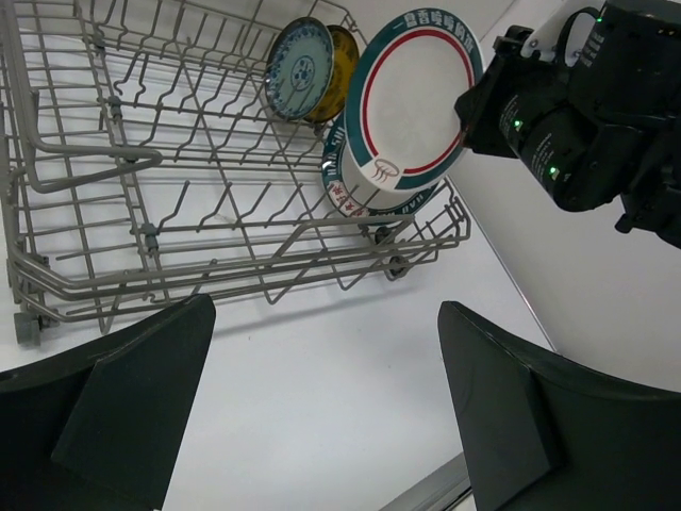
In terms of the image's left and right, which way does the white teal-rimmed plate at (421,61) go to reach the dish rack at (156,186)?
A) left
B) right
A
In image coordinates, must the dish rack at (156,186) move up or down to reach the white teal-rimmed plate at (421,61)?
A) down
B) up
B
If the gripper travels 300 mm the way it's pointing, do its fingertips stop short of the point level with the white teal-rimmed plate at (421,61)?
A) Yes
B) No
A
